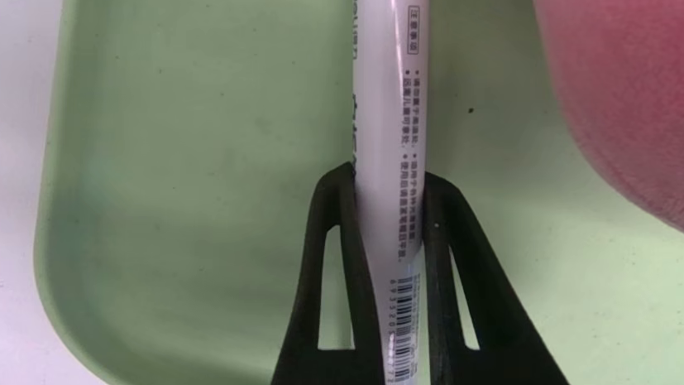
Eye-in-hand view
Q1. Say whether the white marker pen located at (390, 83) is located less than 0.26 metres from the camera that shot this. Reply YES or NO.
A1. YES.

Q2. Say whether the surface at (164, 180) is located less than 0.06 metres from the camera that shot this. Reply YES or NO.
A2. NO.

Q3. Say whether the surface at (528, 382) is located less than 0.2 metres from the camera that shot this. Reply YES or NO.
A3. YES.

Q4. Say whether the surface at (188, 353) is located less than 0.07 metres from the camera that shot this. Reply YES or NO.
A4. NO.

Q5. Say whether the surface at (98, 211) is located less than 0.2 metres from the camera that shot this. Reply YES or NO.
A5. YES.

